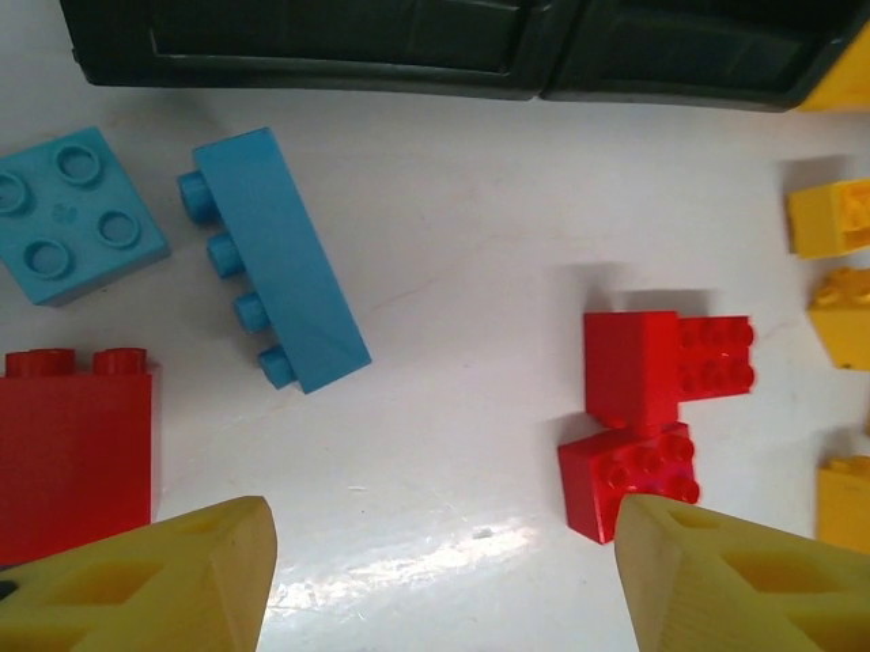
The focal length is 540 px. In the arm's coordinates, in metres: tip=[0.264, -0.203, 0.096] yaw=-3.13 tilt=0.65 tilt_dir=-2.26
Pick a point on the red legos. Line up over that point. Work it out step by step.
Red legos: pixel (650, 408)
Spot straight below the gripper: (333, 447)
Offset right in the image: about 0.098 m
Offset up in the image: about 0.009 m
Image right, in the arm's axes = (cos(yaw), sin(yaw)) = (cos(-3.13), sin(-3.13)) = (-1.000, -0.012)
Image up, in the arm's axes = (-sin(yaw), cos(yaw)) = (0.012, -1.000)
Move = offset right * image right + offset up * image up = 0.098 * (-1.000, -0.012) + 0.009 * (0.012, -1.000) = (-0.098, -0.010) m
Goal = tip + move = (0.264, -0.203) + (-0.098, -0.010) = (0.166, -0.213) m
Length of the move = sqrt((-0.098)^2 + (-0.010)^2) = 0.099 m
Lined up already (within 0.02 m)? 0.099 >= 0.02, so no
